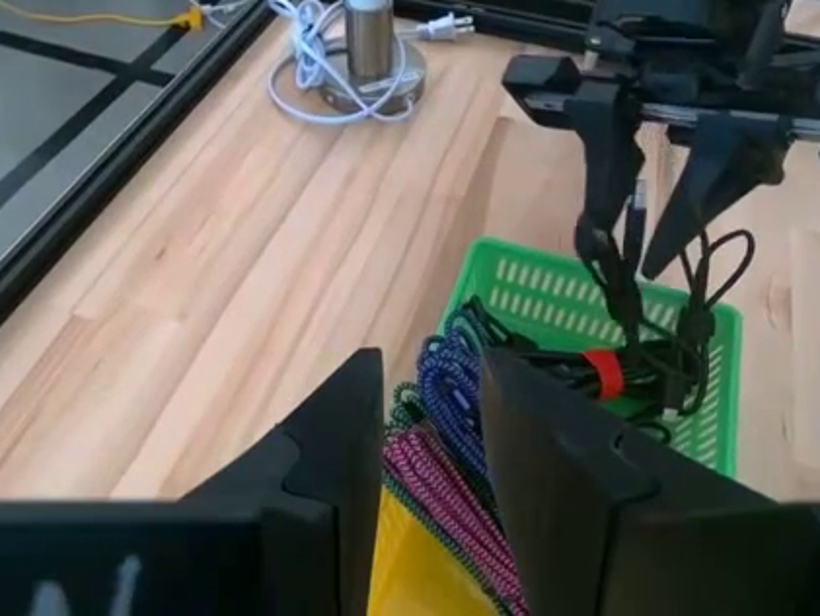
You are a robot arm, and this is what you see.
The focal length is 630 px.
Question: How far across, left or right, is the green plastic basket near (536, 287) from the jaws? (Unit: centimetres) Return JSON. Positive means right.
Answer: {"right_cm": 8.4}

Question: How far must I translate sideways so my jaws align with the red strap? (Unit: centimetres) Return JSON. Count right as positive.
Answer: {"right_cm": 10.8}

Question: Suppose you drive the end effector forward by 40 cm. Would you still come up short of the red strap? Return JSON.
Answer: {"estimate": false}

